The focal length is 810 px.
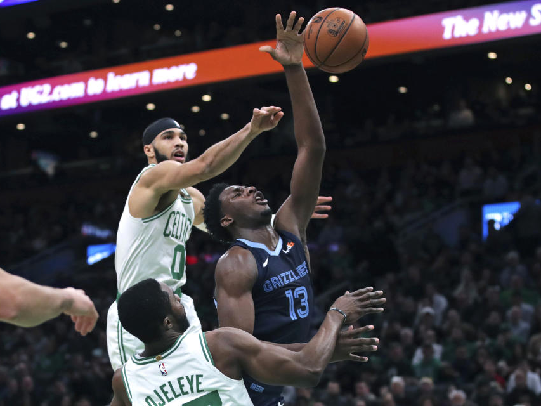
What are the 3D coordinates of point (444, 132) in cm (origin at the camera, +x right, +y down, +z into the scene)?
(375, -152, 1750)

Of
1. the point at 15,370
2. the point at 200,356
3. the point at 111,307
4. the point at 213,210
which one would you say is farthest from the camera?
the point at 15,370

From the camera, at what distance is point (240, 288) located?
13.8ft

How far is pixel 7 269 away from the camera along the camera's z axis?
1970 cm

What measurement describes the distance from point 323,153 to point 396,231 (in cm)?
1036

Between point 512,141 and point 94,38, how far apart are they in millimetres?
12730

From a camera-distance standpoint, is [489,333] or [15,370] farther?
[15,370]

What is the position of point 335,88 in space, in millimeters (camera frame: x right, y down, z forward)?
(1617, -2861, 20361)

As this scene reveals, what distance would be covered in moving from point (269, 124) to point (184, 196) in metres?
1.33

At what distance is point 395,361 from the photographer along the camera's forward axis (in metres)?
10.9

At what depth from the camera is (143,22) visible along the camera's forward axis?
23074mm

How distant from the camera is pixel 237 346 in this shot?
146 inches

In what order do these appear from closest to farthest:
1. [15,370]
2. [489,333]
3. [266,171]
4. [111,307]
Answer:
[111,307]
[489,333]
[15,370]
[266,171]

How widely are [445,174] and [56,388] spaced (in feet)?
27.0

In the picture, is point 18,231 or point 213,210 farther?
point 18,231

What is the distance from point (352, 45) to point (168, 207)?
1652 mm

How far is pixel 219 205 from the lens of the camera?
469 cm

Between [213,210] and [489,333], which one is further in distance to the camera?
[489,333]

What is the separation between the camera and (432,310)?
11792 millimetres

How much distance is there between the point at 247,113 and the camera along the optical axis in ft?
71.1

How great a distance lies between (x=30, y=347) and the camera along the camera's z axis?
616 inches

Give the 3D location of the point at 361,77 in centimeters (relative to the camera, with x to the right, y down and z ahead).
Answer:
(215, -294, 1914)

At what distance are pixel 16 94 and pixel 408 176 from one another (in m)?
8.78
